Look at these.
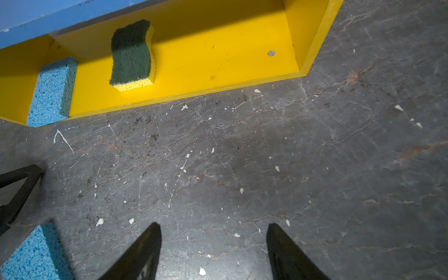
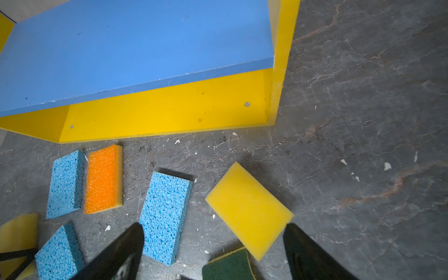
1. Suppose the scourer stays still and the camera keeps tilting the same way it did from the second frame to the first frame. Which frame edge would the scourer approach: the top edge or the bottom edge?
the top edge
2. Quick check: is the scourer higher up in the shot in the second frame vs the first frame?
no
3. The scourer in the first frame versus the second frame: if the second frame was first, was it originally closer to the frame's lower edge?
yes
